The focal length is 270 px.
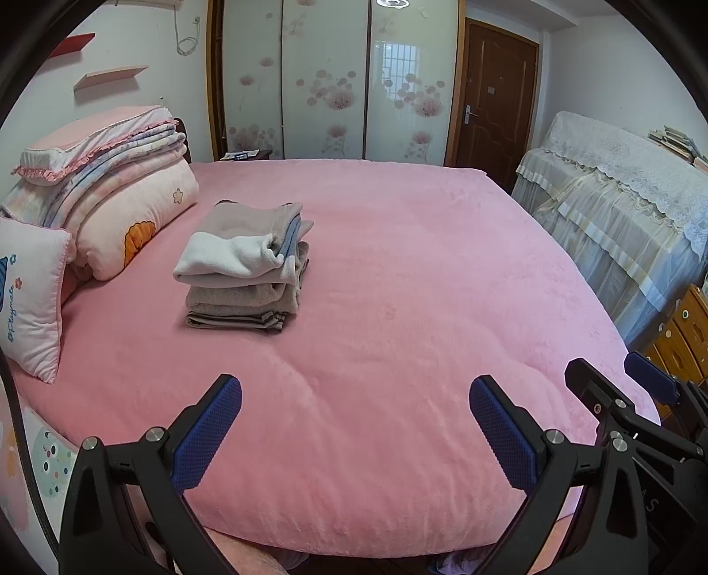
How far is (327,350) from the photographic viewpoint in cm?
46.2

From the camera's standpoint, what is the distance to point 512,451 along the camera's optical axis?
7.0 cm

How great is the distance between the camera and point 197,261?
1.345 ft

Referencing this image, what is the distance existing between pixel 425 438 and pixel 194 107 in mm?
2537

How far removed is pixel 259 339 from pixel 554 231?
1.650 m

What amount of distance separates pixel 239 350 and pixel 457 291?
1.547ft

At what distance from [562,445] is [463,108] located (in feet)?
10.187

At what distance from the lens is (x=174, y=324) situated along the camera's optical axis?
1.603ft

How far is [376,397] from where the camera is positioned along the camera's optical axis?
393 mm

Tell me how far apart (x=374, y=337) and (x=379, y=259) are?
0.253 metres

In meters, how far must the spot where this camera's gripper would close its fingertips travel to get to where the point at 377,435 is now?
0.269

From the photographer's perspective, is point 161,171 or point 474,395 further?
point 161,171

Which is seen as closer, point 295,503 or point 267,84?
point 295,503

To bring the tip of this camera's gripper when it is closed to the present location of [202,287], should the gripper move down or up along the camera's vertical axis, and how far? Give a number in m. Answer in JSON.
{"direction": "up", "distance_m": 0.058}

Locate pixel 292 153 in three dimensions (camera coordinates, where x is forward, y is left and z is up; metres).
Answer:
(2.098, 0.525, 1.285)

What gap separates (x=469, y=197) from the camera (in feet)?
3.507

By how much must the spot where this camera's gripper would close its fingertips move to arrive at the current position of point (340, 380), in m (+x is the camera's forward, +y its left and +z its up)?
(0.287, 0.018, -0.092)

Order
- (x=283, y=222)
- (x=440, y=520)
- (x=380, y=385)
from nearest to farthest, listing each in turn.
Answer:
(x=440, y=520) → (x=380, y=385) → (x=283, y=222)

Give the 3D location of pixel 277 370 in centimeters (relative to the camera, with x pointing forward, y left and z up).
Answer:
(43.1, 12.4, -11.7)

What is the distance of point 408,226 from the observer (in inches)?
32.25

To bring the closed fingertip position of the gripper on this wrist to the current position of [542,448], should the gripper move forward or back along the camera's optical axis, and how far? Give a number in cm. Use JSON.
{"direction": "back", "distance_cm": 7.1}

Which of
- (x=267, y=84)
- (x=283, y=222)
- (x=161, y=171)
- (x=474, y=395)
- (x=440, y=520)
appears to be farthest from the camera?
(x=267, y=84)

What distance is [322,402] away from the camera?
38.8 cm

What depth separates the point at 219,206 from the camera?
0.533m

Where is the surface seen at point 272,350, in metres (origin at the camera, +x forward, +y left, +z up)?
(0.462, 0.140, -0.090)

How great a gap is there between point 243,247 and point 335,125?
2.002 meters

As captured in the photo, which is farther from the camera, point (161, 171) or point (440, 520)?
point (161, 171)
